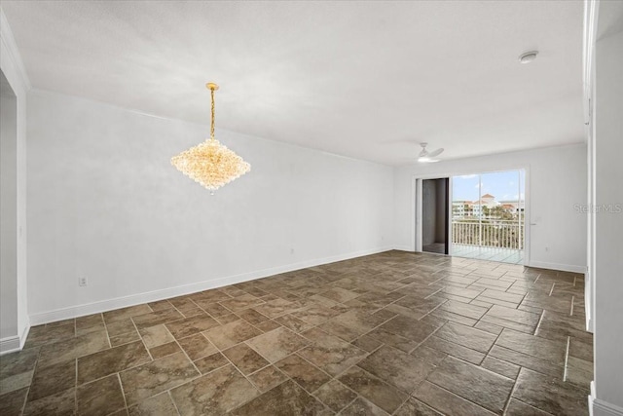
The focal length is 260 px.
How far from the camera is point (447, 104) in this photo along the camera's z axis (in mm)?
3205

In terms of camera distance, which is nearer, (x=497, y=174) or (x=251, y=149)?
(x=251, y=149)

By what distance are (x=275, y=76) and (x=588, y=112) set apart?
366 cm

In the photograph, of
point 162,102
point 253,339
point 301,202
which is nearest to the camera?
point 253,339

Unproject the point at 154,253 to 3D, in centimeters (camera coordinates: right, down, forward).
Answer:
(-215, 63, 361)

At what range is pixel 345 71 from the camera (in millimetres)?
2449

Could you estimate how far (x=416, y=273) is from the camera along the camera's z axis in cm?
504

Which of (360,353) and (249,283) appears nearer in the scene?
(360,353)

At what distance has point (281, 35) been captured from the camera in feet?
6.35

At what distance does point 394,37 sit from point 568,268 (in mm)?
5960

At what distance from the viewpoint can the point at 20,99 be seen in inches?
102

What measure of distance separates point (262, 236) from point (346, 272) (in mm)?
1780

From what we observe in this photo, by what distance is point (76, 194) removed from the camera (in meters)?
3.09

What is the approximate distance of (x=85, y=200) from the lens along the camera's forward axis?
3.14m

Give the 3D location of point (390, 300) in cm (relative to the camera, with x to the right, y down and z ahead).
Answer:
(109, 127, 361)

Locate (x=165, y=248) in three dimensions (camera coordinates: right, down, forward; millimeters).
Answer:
(-2049, 576, 3715)

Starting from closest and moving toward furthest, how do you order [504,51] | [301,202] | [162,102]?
1. [504,51]
2. [162,102]
3. [301,202]

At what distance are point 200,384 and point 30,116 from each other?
332 centimetres

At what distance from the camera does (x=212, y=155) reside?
107 inches

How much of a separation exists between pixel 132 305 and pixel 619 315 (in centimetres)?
455

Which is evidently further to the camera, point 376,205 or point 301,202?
point 376,205

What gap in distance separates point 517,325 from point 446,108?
262 centimetres

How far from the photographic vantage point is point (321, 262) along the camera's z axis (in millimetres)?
5863
